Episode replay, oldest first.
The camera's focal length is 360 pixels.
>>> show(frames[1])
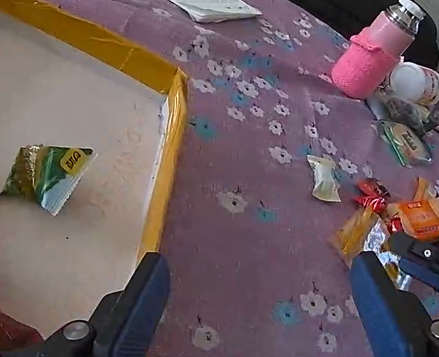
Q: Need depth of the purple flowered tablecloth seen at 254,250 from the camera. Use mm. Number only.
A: 279
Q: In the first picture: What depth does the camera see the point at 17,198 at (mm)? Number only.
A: 205
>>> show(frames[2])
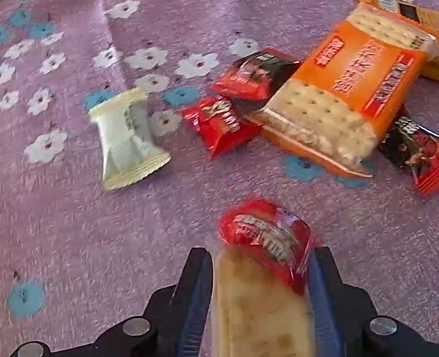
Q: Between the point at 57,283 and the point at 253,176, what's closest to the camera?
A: point at 57,283
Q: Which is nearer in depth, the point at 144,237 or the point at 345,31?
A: point at 144,237
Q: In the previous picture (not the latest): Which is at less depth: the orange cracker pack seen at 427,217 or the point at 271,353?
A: point at 271,353
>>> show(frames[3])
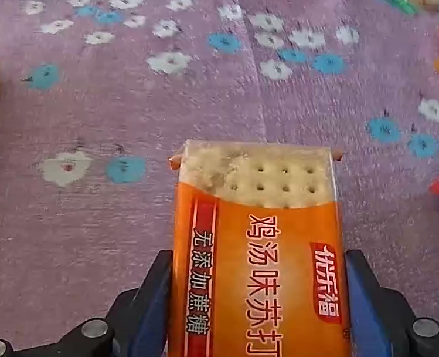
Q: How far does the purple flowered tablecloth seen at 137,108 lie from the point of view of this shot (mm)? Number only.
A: 196
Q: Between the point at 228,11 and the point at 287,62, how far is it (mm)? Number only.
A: 71
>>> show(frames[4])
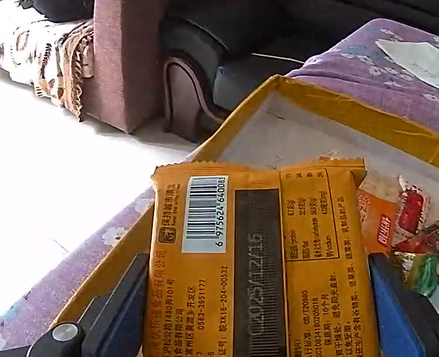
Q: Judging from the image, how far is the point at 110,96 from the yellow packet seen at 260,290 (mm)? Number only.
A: 1420
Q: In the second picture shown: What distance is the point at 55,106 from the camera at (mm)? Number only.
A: 203
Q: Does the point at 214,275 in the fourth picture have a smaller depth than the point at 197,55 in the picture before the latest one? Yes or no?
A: yes
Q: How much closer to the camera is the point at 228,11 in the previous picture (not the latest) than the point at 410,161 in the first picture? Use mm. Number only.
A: 245
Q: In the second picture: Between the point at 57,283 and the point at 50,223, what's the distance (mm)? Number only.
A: 30
